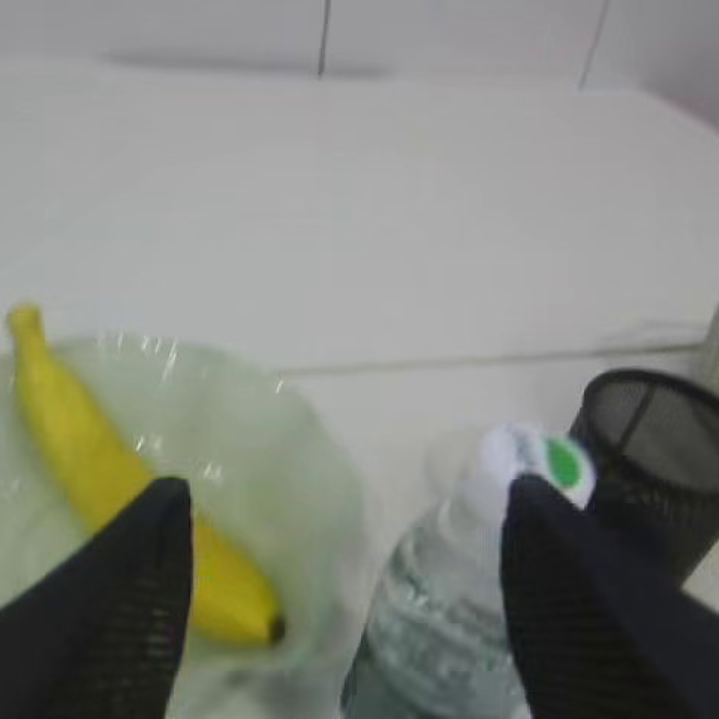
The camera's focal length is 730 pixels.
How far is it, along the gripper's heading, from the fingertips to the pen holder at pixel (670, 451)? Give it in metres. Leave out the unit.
0.226
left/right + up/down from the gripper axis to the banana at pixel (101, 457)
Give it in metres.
left by 0.117, down by 0.113
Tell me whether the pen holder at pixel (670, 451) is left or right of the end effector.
right
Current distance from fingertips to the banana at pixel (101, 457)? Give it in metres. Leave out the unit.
0.269
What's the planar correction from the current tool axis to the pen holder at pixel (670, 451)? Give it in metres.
right by 0.165, down by 0.115
